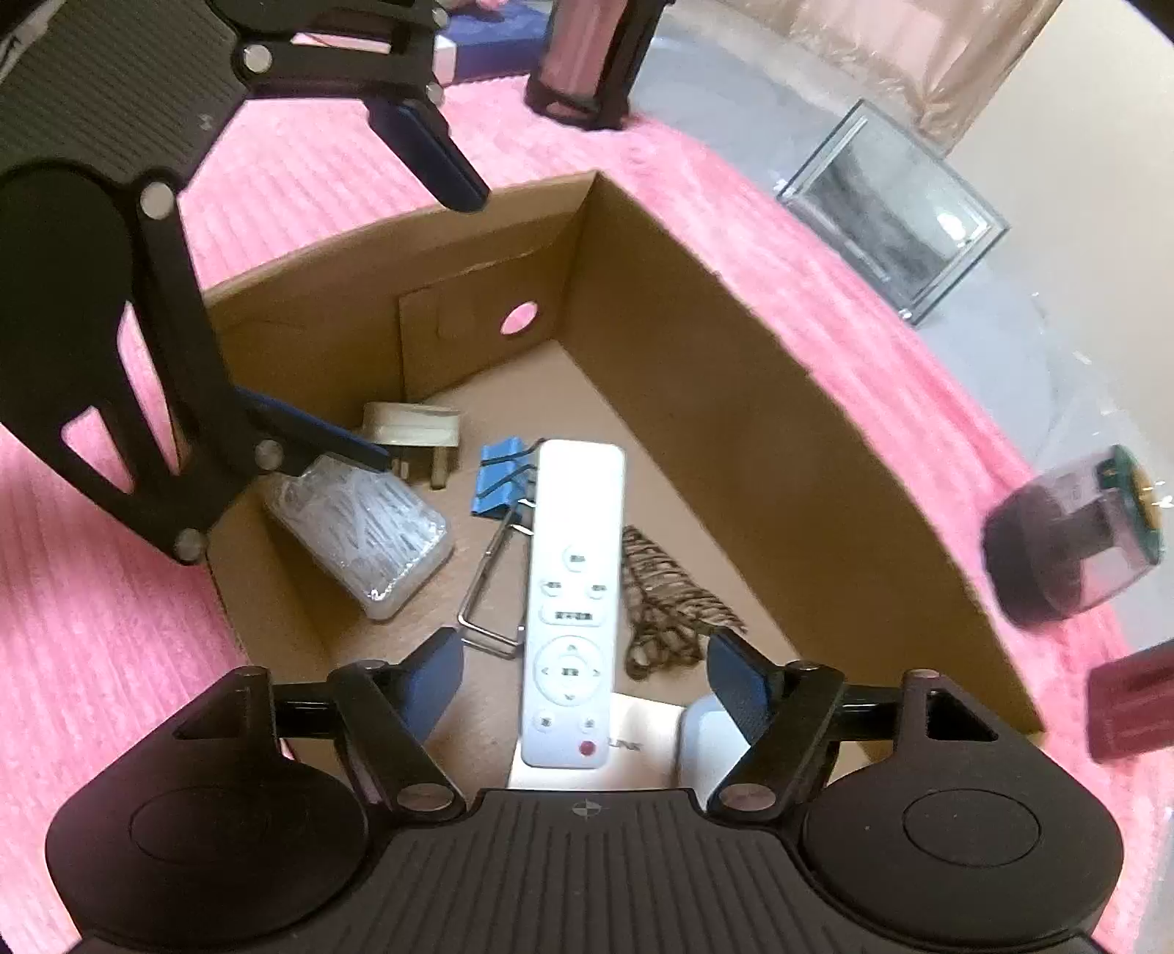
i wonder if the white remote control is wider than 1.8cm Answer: yes
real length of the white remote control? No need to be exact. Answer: 14cm
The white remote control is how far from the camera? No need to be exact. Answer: 23cm
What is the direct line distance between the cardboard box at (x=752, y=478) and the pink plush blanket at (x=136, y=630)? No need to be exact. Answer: 32cm
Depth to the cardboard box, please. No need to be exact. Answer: 25cm
